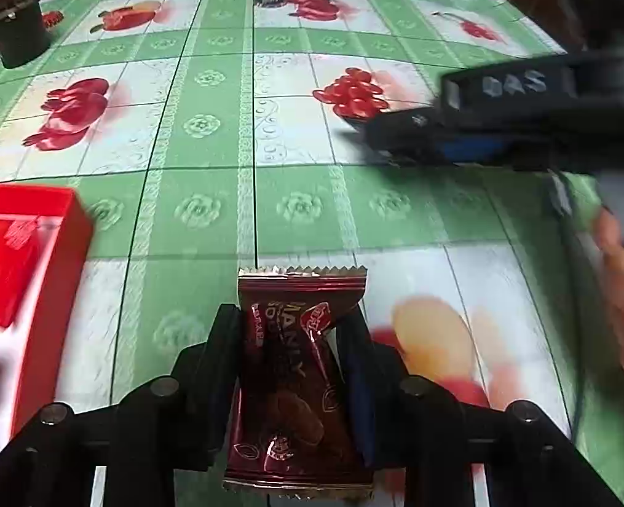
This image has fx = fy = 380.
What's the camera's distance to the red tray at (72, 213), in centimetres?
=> Depth: 14 centimetres.
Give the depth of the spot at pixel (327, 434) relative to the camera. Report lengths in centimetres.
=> The depth is 9 centimetres.
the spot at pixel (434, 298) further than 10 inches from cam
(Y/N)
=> N
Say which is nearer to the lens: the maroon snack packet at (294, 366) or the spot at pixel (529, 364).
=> The maroon snack packet at (294, 366), by the look of it.
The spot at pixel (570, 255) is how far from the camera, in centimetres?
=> 20 centimetres, roughly.
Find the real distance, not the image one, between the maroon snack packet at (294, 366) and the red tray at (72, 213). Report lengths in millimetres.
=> 119 millimetres
